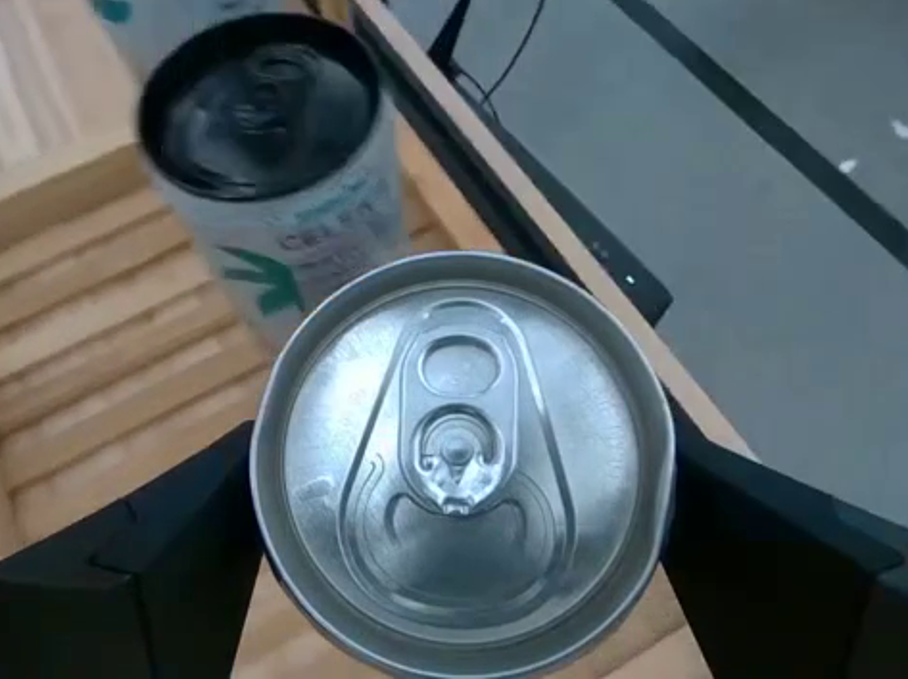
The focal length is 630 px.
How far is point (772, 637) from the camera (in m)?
0.072
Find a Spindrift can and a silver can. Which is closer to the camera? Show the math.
Spindrift can: pixel (265, 106), depth ≈ 13.9 cm
Silver can: pixel (461, 445), depth ≈ 8.4 cm
Compare the depths: 8.4 < 13.9
Answer: silver can
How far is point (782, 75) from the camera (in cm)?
138.2
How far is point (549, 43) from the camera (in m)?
1.468
